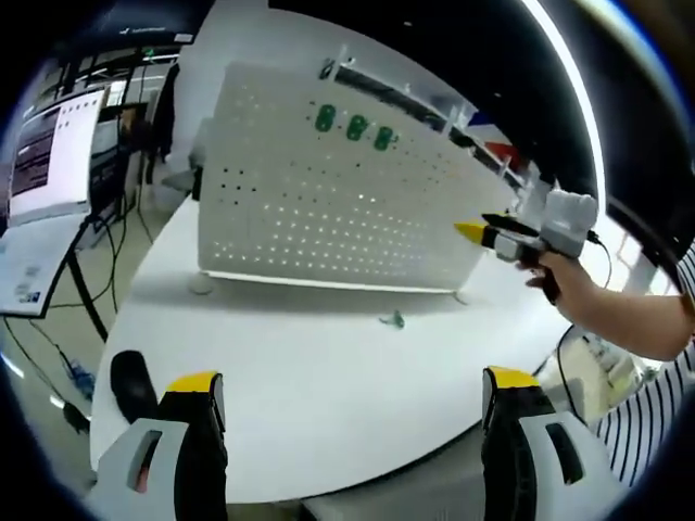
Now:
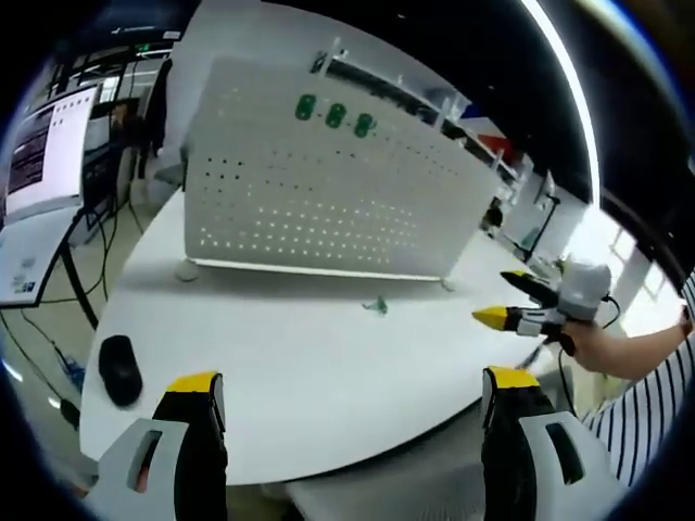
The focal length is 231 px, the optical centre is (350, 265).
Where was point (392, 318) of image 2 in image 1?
[407, 332]
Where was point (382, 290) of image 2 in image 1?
[397, 304]
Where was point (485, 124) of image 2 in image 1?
[492, 131]
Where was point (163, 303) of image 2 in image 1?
[176, 316]
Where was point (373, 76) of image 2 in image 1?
[381, 84]
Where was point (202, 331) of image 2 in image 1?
[217, 347]
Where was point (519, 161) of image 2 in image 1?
[525, 167]
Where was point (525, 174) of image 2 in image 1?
[531, 181]
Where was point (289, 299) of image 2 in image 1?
[305, 313]
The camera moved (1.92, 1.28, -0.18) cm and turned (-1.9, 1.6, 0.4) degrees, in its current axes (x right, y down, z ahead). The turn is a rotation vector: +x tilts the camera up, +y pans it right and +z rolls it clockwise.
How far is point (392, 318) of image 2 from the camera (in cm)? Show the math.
Match in image 1: (407, 332)
Lens distortion: small
Without the rotation = (407, 332) rotated by (1.9, -1.6, -0.4) degrees = (400, 323)
Disparity in x = 400 - 392 = 8 px, too small to triangulate
Estimated depth ≈ 46.4 cm
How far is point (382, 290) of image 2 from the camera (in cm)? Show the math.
Match in image 1: (397, 304)
Lens distortion: small
Without the rotation = (397, 304) rotated by (1.9, -1.6, -0.4) degrees = (390, 296)
Disparity in x = 390 - 382 = 8 px, too small to triangulate
Estimated depth ≈ 53.7 cm
